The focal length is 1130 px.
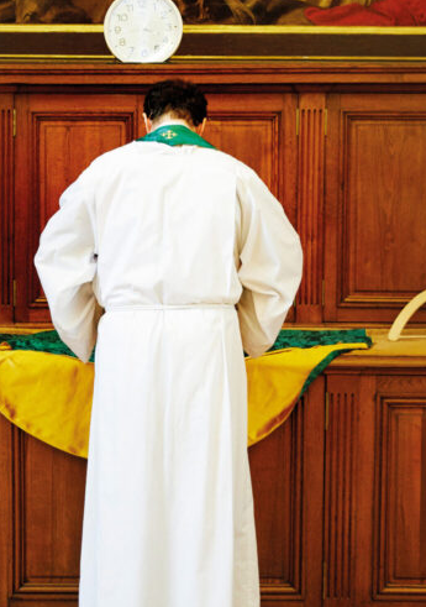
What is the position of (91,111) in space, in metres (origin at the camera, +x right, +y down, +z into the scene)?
(-0.50, -0.79, 4.64)

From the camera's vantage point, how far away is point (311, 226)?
469cm

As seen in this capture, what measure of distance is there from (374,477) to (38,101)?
2015 mm

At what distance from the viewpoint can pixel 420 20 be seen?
4771 millimetres

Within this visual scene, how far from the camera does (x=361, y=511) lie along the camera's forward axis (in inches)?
160

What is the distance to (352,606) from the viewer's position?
4099 millimetres

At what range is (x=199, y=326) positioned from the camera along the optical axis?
11.4ft

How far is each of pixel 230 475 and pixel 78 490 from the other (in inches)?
30.2

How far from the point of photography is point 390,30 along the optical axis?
4766 mm

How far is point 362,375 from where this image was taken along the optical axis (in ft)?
13.2

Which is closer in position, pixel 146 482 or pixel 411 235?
pixel 146 482

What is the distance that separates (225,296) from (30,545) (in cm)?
125

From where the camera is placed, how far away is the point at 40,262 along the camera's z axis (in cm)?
360

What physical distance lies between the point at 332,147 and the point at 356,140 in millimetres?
107

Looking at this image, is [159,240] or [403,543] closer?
[159,240]

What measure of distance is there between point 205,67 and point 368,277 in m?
1.10

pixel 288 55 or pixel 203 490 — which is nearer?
pixel 203 490

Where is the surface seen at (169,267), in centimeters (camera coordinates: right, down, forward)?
(-13, -11, 344)

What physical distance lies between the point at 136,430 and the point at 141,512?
25cm

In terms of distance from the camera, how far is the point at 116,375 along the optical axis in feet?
11.4

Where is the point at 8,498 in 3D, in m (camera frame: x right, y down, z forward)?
(-0.73, 0.69, 4.01)
